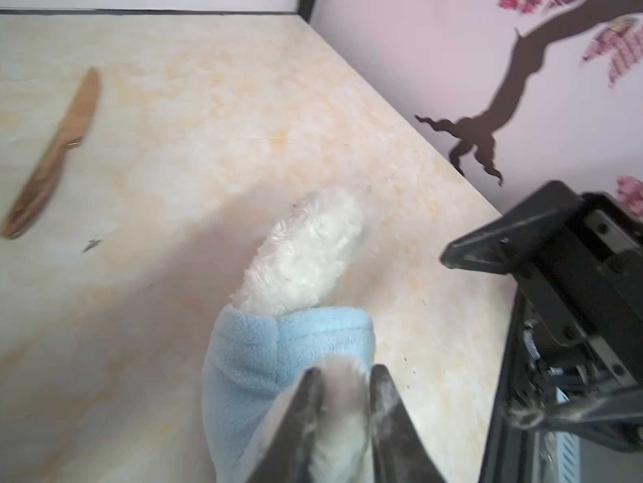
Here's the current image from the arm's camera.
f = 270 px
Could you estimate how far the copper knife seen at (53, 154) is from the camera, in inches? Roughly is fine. Roughly 11 inches.
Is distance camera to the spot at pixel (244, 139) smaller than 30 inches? yep
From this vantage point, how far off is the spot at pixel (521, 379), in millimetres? I'd estimate 344 millimetres.
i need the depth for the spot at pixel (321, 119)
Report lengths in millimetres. The spot at pixel (321, 119) sits about 463 millimetres away.
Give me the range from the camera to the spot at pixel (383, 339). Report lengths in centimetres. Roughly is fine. Maybe 31 centimetres.
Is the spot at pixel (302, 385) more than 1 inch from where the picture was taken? yep
